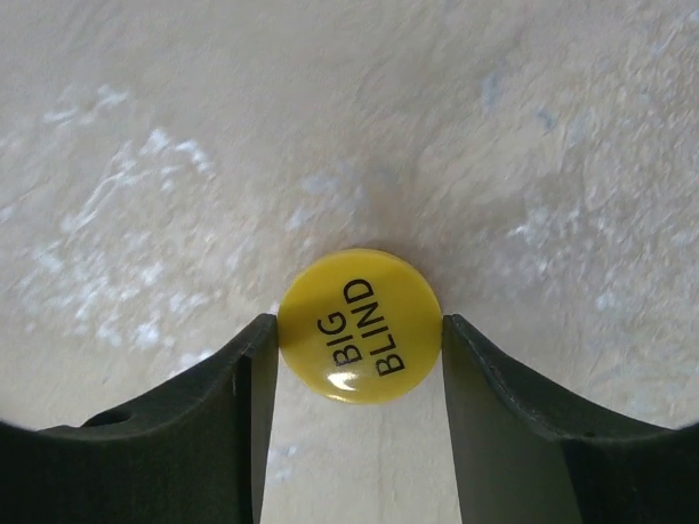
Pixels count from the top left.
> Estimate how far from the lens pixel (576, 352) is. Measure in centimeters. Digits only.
16
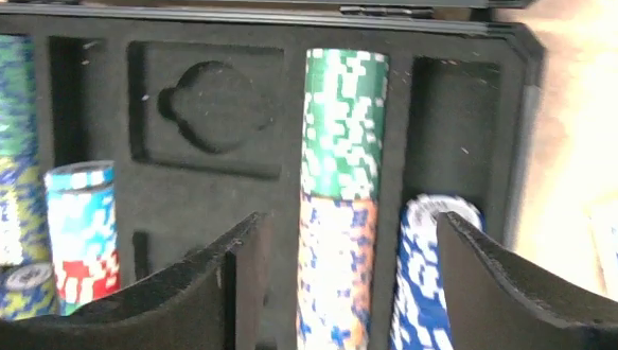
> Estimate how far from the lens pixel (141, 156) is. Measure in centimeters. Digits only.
27
